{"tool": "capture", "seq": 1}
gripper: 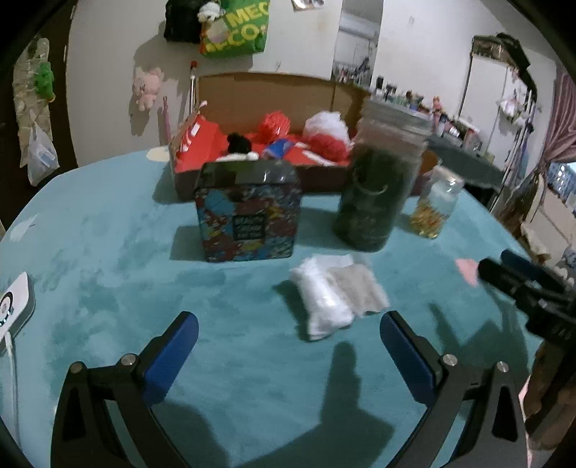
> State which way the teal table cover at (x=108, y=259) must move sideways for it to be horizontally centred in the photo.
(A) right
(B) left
A
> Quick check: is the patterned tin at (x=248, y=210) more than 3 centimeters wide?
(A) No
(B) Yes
B
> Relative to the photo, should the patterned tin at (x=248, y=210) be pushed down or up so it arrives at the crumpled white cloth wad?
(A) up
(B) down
B
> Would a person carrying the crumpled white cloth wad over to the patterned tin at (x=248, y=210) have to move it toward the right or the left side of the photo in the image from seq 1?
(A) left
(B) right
A
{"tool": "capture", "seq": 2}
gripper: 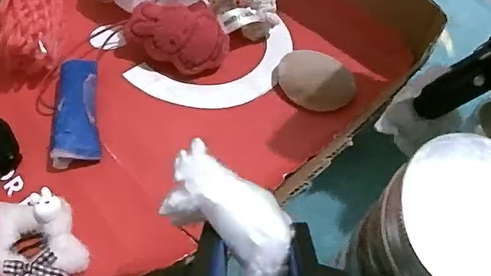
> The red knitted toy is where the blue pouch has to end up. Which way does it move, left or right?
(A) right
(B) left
A
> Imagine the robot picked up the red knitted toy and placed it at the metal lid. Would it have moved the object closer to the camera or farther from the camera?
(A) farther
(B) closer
B
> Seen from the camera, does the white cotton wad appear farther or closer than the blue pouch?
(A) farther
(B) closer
B
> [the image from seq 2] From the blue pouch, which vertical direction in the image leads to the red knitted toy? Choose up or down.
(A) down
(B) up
B
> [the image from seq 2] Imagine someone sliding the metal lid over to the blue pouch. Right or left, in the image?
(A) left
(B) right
A
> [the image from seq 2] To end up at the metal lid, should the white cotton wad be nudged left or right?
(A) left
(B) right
B
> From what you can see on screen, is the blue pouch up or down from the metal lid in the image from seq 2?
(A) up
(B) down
A
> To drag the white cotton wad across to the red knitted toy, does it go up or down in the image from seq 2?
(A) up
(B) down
A
